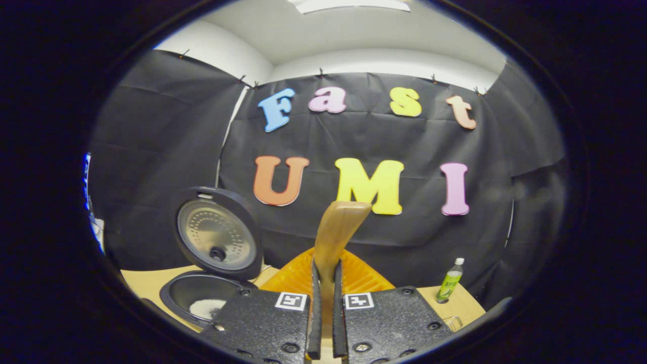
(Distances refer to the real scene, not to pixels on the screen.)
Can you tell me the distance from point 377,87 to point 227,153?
1.11 meters

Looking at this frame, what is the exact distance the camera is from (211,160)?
845 millimetres

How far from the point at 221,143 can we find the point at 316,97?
0.73 metres

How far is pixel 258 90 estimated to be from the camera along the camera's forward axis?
3.453 feet

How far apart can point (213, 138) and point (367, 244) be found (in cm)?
116.0

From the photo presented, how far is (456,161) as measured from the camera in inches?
26.22

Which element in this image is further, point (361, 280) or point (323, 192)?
point (323, 192)

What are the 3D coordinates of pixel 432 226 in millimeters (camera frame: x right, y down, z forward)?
(535, 232, 648)

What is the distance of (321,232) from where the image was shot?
0.347 ft

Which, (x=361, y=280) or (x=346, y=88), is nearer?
(x=361, y=280)

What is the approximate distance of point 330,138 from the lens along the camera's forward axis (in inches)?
33.56

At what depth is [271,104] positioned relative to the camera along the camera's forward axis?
3.140 feet

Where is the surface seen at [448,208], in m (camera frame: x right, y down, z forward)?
(0.625, 0.131, 0.636)

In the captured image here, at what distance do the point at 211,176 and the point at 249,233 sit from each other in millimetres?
838

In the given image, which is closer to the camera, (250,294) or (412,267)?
(250,294)

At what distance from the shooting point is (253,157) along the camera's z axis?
887 millimetres

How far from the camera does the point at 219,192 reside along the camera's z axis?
25.2cm

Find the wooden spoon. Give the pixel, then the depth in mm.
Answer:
(339, 227), 102 mm
